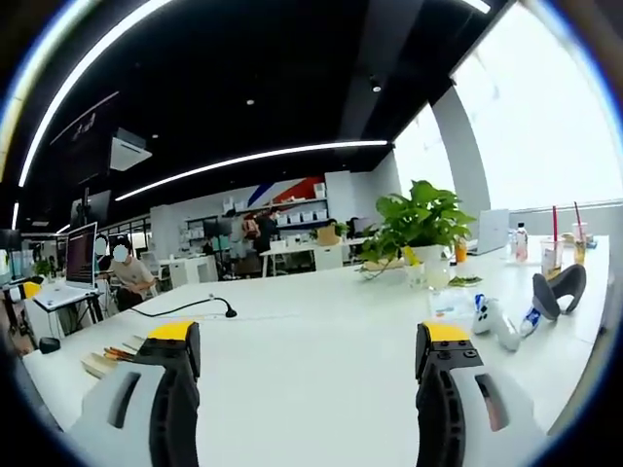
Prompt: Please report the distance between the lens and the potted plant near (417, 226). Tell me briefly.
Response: The depth is 0.60m.

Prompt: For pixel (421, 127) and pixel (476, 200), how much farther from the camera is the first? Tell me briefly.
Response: I'd say 0.89m.

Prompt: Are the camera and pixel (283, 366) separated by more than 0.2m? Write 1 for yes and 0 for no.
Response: 1

